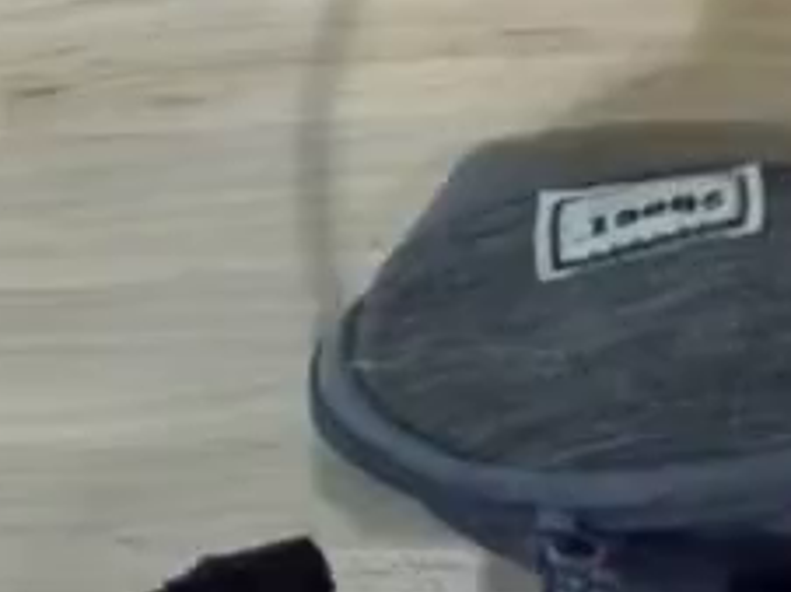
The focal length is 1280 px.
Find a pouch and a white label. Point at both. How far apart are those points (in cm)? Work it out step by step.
Pouch: pixel (694, 341), depth ≈ 18.7 cm
White label: pixel (610, 222), depth ≈ 20.8 cm
Offset across the image ≈ 2.4 cm
Depth offset = 20.8 − 18.7 = 2.1 cm
Distance = √(offset across the image² + depth offset²) = √(2.4² + 2.1²) = 3.2 cm
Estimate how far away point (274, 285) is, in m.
0.27
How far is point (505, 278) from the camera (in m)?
0.21
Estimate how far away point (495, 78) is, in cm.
24.6
